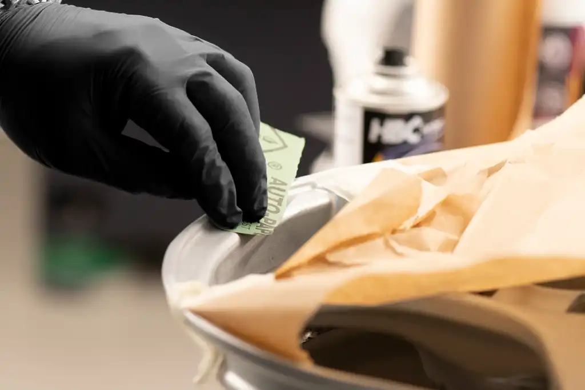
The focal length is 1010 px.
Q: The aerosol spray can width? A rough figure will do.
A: About 7 centimetres
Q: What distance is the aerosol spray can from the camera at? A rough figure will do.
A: About 59 centimetres
